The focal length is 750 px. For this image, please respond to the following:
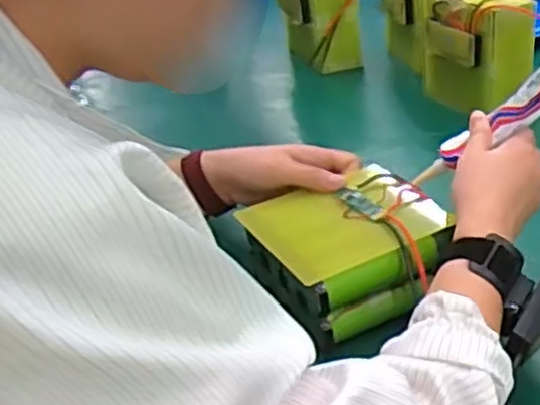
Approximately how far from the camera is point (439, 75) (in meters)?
0.97

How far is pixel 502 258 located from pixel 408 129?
0.68 meters

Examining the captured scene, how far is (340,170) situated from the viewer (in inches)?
27.29

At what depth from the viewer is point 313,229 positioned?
2.009 feet

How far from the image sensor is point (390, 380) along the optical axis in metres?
0.39

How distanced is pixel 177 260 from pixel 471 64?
65.2 centimetres

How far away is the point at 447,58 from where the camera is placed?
93.0 cm

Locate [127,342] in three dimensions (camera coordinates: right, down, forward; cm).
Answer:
(-5.5, 5.8, 32.8)

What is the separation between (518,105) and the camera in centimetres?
56.7

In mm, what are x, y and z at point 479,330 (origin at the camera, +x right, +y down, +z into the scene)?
(130, 79, 445)

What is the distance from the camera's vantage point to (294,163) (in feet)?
2.19

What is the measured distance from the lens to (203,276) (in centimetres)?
36.0

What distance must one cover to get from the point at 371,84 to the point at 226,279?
2.660ft

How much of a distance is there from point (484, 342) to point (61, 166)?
0.25 m

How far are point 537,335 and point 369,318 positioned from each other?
15.3 cm

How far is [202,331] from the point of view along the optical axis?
1.173 feet

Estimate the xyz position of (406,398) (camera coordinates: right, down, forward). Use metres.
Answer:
(0.073, 0.105, 0.388)
